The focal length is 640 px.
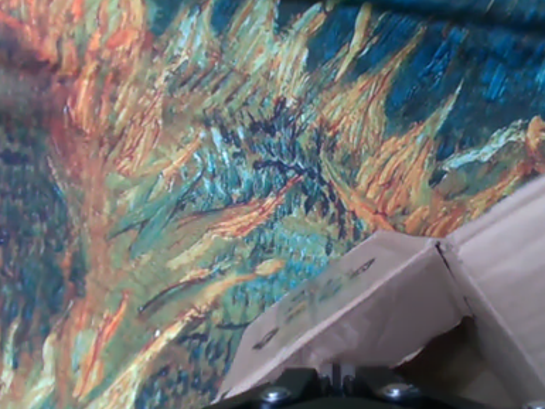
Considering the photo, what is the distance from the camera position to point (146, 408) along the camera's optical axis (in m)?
0.38

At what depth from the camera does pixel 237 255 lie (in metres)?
0.38

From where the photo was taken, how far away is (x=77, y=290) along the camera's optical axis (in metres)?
0.38

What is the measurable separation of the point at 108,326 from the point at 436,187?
0.683 ft

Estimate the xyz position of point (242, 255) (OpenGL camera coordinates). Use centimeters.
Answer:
(-1.7, -3.0, -38.1)

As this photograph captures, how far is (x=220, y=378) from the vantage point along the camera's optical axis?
38.3 centimetres

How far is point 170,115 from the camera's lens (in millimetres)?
377

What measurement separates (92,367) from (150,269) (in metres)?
0.06

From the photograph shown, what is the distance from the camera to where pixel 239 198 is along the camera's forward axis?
0.38 meters

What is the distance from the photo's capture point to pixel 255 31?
1.237 ft

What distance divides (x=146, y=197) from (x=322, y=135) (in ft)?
0.35

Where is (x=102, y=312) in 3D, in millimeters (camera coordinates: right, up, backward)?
(-96, -62, -382)

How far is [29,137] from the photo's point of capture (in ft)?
1.24

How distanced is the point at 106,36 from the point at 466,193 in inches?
8.99

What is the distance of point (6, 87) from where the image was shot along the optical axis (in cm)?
37.3

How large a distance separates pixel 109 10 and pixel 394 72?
167 millimetres

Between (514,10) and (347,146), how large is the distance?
0.12 metres

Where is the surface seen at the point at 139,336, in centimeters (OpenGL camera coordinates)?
(-7.6, -7.6, -38.2)
